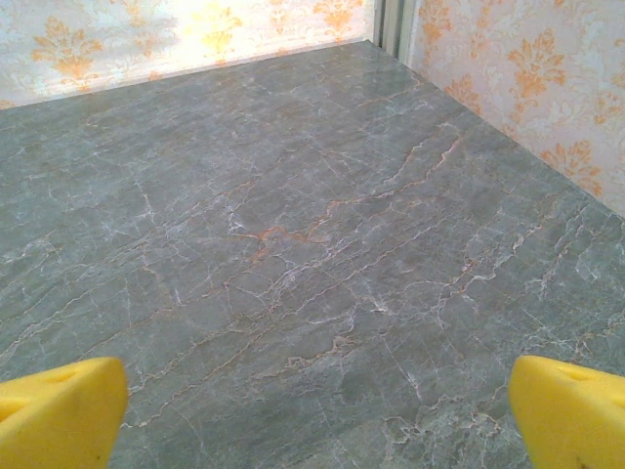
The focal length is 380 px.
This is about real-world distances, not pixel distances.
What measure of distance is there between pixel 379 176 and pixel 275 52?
0.829 feet

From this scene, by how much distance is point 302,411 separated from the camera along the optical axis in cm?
15.9

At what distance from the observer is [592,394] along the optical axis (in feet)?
0.230

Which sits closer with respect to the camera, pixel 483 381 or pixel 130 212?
pixel 483 381

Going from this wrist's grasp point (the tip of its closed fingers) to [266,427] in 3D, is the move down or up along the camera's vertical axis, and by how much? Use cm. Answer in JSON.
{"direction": "down", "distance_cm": 4.5}

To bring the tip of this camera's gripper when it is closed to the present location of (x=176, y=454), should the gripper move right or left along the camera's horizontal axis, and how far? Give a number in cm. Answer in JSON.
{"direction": "left", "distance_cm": 5.6}

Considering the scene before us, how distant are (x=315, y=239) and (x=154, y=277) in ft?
0.306

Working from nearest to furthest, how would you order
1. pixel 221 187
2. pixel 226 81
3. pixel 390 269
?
pixel 390 269
pixel 221 187
pixel 226 81

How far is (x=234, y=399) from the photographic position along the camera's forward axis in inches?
6.44

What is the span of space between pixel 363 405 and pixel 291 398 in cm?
3.1

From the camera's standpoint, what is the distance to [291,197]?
0.837ft

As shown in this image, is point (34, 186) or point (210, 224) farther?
point (34, 186)

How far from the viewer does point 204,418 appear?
0.158 metres

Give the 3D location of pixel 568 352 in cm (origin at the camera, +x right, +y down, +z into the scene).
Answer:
(11.6, 5.5, 17.3)

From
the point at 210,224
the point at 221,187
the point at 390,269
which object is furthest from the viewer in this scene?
the point at 221,187

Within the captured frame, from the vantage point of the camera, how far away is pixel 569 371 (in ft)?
0.262

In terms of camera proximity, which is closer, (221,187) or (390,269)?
(390,269)

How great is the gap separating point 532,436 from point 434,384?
82 millimetres

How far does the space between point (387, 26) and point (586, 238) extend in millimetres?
341

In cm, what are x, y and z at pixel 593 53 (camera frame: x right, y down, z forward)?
(19.6, -12.6, 26.8)

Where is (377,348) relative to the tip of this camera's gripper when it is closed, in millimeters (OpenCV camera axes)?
(28, 19, 85)

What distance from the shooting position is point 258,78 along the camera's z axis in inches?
15.28

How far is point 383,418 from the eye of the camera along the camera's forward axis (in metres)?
0.156

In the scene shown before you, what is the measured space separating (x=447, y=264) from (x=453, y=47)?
0.285m

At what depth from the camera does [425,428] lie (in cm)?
15.3

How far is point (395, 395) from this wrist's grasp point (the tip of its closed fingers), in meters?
0.084

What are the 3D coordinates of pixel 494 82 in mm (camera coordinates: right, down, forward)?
(168, -140, 356)
